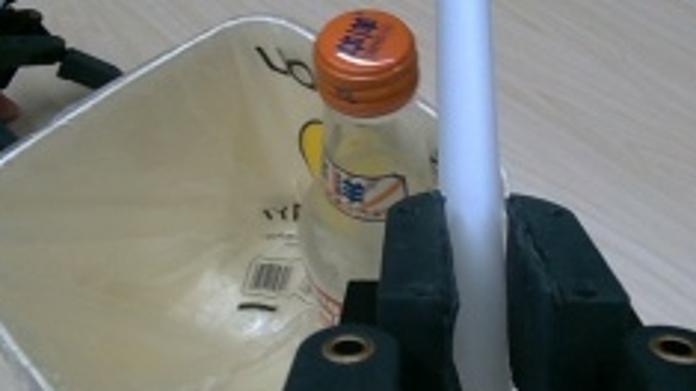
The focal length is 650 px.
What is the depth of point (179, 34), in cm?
49.5
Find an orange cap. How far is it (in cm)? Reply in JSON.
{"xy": [365, 42], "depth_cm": 16.7}
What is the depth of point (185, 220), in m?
0.32
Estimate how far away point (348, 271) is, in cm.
22.5
